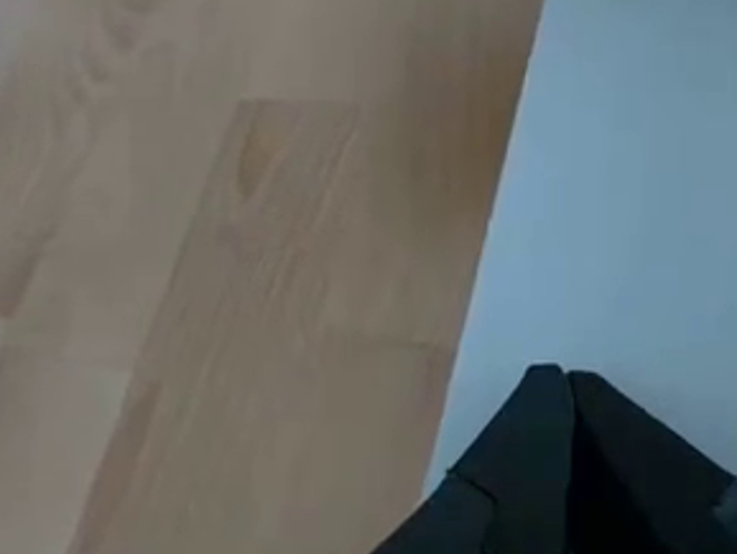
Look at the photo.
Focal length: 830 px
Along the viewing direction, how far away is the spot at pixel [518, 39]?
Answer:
210 millimetres.
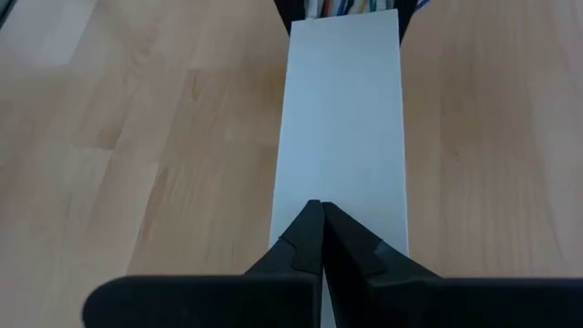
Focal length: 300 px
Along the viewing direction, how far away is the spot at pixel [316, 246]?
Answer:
72 millimetres.
